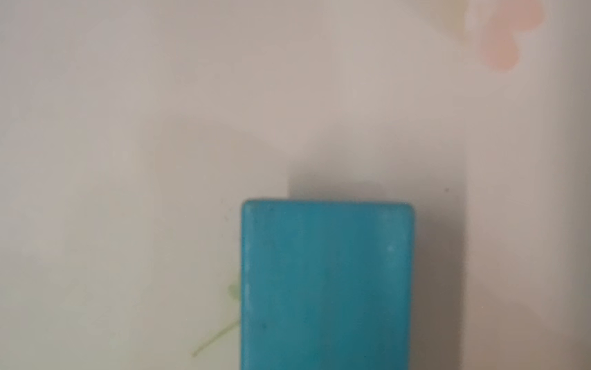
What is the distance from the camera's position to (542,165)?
10.3cm

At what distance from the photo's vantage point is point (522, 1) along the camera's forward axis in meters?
0.103

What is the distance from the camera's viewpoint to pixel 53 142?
10.6cm

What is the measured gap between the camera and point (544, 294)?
0.335 ft

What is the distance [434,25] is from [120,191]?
0.077m

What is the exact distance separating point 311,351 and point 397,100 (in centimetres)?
5.5

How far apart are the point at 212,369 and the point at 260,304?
35 millimetres

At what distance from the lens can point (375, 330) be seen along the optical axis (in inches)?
3.05

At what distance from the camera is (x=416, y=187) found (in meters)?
0.103

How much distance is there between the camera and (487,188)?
0.103 meters

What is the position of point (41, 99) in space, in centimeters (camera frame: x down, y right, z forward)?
(-1.7, -5.5, 10.7)

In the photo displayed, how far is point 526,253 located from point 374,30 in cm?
5.8

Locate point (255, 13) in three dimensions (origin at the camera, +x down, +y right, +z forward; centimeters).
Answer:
(-3.4, -0.8, 10.5)

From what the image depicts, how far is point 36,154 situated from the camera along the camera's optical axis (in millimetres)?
106

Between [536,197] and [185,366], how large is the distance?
0.087 metres

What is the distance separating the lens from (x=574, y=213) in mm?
102

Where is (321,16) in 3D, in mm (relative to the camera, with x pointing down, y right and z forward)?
(-34, 6, 104)
